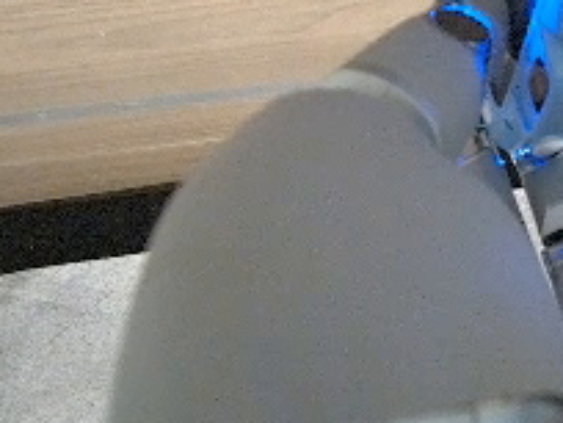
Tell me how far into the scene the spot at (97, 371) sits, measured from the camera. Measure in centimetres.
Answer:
Somewhere near 59.4 centimetres.
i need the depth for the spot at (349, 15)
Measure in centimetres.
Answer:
Maybe 27.8 centimetres.
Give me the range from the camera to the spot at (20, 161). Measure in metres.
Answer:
Around 0.490 metres.
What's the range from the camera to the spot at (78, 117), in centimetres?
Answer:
Its depth is about 40.3 centimetres.
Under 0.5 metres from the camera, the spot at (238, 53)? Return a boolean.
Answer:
True
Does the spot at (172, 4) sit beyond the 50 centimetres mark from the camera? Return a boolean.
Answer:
False
